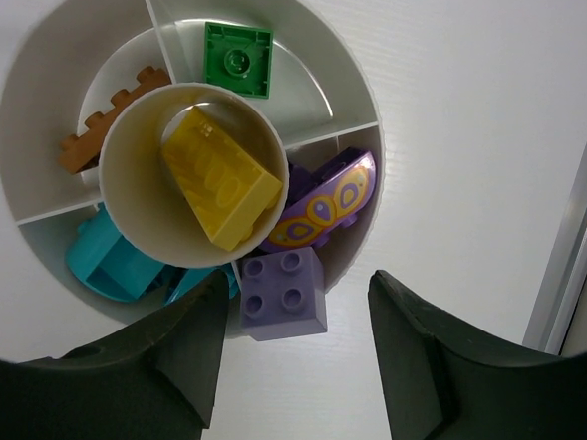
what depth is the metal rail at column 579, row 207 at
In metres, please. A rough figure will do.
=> 0.30
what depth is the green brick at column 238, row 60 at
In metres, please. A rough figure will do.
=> 0.19
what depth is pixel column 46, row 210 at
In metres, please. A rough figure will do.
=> 0.15
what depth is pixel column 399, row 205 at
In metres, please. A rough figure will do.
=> 0.27
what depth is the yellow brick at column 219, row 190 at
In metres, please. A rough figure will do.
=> 0.15
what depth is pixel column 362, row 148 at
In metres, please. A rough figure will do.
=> 0.17
